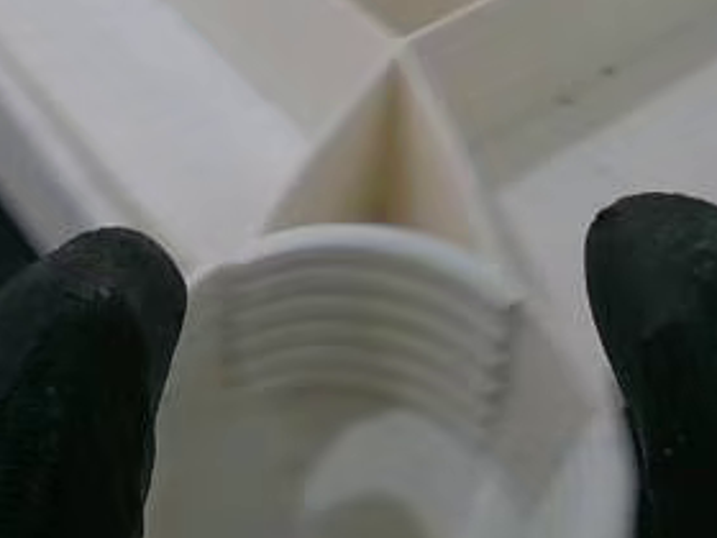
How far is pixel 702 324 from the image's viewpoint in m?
0.078

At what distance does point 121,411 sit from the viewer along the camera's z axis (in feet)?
0.260

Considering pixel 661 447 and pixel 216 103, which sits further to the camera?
pixel 216 103

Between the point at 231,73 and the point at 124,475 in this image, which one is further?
the point at 231,73

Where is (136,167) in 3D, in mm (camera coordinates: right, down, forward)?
(-39, -17, 180)

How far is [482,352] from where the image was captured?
13.2 cm

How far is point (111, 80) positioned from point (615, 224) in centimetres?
12.3

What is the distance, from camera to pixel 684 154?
0.184m

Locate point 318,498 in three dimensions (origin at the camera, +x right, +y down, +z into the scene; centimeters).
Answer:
(-0.5, 2.9, 13.8)

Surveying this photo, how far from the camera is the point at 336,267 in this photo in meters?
0.130

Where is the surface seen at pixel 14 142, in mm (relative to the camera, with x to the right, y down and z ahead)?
(-52, -19, 154)

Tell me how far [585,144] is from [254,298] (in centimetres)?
7.8

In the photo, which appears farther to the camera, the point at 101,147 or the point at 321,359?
the point at 101,147

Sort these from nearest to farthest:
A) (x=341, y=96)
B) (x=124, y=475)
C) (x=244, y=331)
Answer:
(x=124, y=475) < (x=244, y=331) < (x=341, y=96)

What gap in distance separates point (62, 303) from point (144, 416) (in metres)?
0.013

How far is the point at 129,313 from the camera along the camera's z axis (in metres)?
0.084

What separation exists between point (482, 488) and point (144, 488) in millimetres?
60

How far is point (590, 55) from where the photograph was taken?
0.190 metres

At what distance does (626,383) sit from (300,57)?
0.100 m

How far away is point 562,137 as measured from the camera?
0.605 feet

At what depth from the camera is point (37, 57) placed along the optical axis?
19.7 centimetres

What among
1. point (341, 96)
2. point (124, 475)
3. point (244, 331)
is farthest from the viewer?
point (341, 96)

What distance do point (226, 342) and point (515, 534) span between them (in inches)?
1.66
